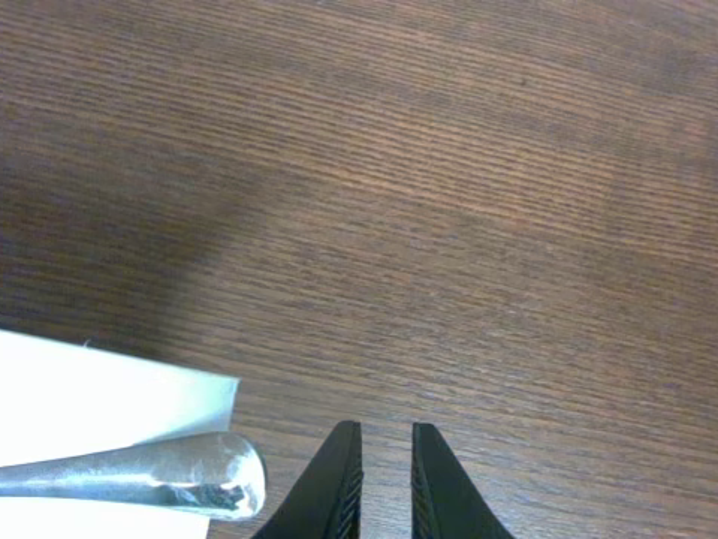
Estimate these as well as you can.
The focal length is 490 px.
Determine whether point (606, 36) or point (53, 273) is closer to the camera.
Point (53, 273)
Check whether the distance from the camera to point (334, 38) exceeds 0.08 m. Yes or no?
Yes
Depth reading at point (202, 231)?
0.172 m
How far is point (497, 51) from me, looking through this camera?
0.187 m
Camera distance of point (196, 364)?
0.169 m
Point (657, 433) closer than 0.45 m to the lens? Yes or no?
Yes
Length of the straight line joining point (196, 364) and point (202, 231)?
0.046 m
